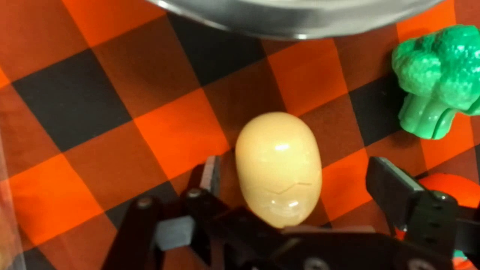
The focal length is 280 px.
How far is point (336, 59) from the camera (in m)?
0.16
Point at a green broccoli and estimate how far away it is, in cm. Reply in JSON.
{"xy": [435, 59], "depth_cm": 13.5}
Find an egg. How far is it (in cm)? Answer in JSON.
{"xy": [277, 154], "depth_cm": 12.6}
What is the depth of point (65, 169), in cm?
14.8
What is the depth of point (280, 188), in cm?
12.8
